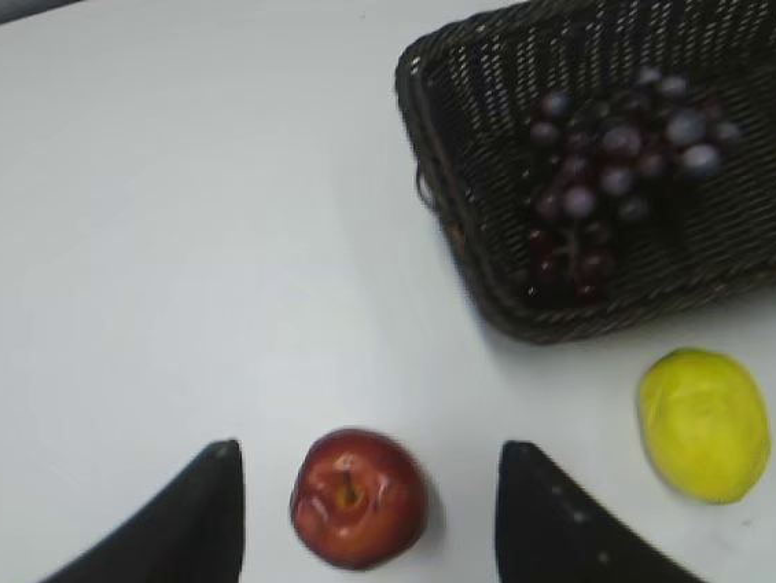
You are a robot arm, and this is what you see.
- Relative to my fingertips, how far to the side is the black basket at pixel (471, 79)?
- Roughly 6.7 cm right.
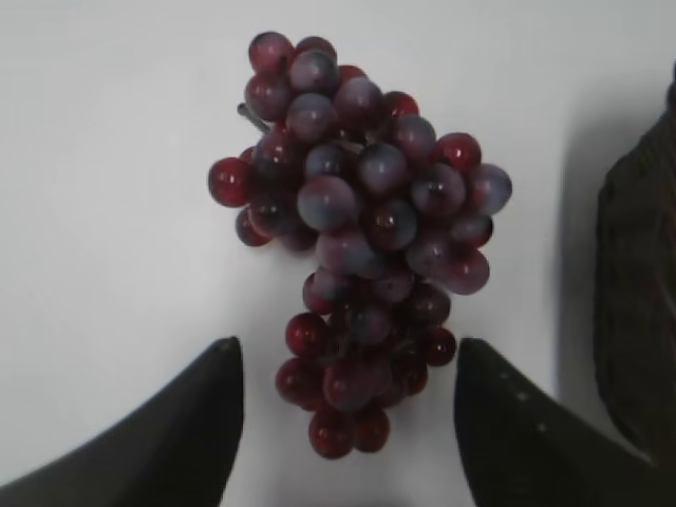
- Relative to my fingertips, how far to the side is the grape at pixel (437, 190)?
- Roughly 3.3 cm right.
